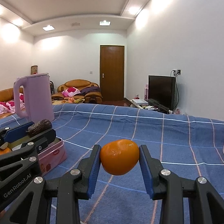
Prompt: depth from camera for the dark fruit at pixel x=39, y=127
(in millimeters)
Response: 142 mm

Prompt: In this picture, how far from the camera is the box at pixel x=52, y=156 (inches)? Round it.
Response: 9 in

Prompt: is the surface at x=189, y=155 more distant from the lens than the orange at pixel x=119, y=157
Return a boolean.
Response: true

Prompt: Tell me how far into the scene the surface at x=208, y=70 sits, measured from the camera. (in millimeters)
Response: 925 mm

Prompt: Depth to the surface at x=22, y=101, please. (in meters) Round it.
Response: 2.50 m

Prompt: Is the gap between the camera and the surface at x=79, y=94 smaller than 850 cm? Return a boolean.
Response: true

